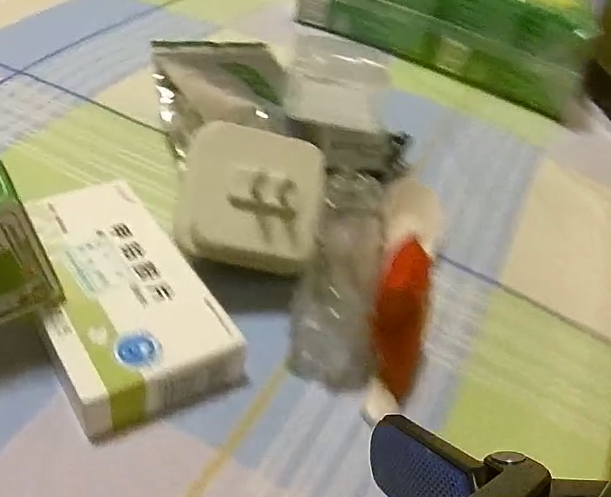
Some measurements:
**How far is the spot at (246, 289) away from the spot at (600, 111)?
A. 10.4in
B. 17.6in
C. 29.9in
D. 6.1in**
B

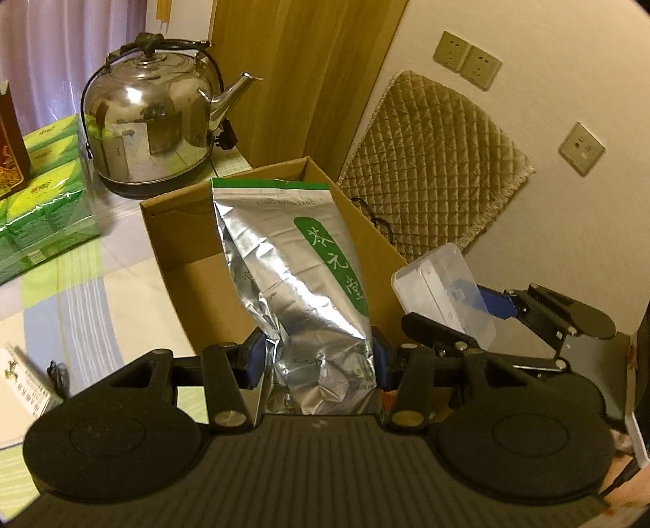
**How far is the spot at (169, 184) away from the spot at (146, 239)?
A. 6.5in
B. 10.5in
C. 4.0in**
C

